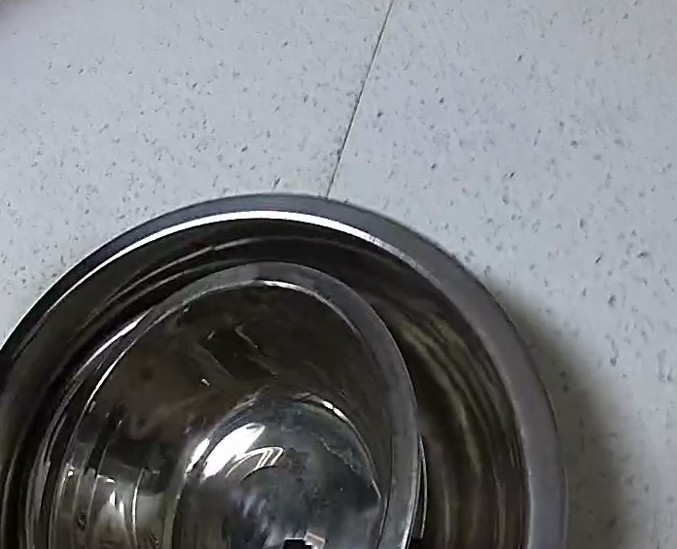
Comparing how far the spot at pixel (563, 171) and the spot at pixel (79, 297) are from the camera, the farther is the spot at pixel (563, 171).
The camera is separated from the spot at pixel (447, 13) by 0.283m.
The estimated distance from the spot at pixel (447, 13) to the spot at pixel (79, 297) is 0.224m.
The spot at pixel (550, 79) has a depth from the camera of 0.242m.
